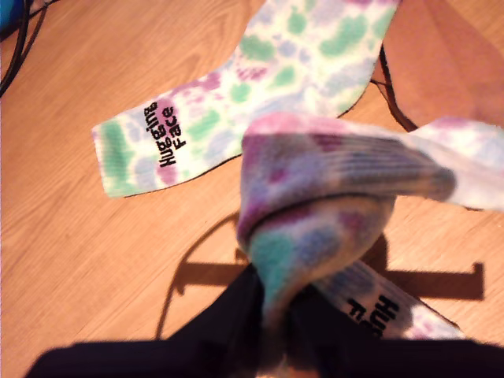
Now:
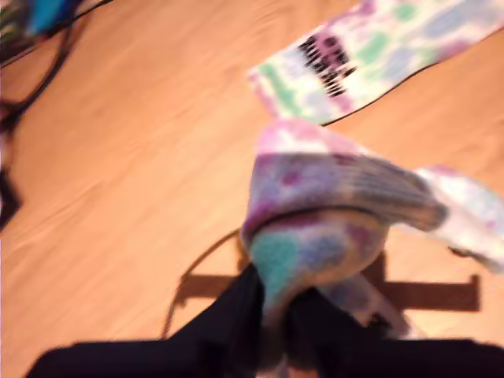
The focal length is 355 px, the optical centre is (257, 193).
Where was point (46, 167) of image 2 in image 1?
[13, 170]
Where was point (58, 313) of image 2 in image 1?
[37, 314]
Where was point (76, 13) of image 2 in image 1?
[31, 11]
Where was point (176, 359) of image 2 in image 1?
on the gripper
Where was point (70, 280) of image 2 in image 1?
[46, 281]
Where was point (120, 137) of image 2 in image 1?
[83, 135]
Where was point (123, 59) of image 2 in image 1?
[81, 55]
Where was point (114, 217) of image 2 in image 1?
[84, 216]
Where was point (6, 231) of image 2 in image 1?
out of view
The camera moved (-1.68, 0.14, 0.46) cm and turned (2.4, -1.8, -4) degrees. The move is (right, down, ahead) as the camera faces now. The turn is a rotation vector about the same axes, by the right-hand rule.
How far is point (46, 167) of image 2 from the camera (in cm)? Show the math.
Match in image 1: (13, 170)
Lens distortion: small
Corrected for the turn = (13, 170) rotated by (-2.4, 1.8, 4) degrees = (31, 169)
Parallax in x = 31 - 46 = -15 px
Pixels from centre = 31 - 257 = -226 px
Depth = (focal length * move right - pixels from centre * move ahead) / parallax = (355 * (-1.68) - (-226) * 0.46) / (-15) = (-596.4 - (-103.96)) / (-15) = -492.44 / (-15) = 32.8 cm
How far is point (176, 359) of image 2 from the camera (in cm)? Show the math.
Match in image 1: it moves with the camera, so can't triangulate
Depth: about 5.5 cm
